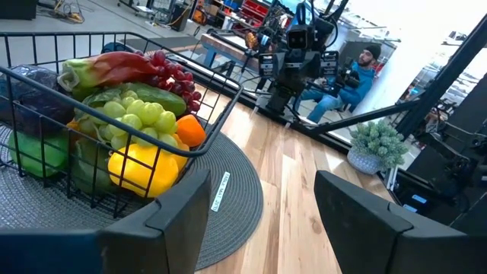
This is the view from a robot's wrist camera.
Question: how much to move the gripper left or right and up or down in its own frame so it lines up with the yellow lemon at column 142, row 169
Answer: Left: 4 in, down: 2 in.

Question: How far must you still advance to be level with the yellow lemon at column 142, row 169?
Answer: Approx. 4 in.

